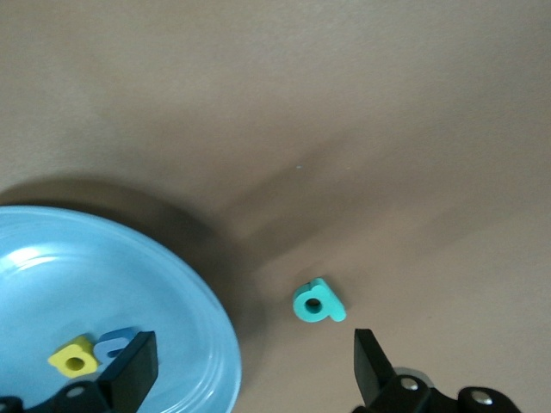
On the wrist camera, does the arm need to shift up or down to be pointed dead at the blue plate at (164,284)? Reply in plain English.
=> Move the hand up.
Looking at the gripper, is the blue plate at (164,284) off to its left or its right? Reply in plain English.
=> Confirmed: left.
Along the direction of approach, how far does the blue plate at (164,284) lie ahead of the tips in mm? Reply in plain English.
=> 30 millimetres in the pointing direction.
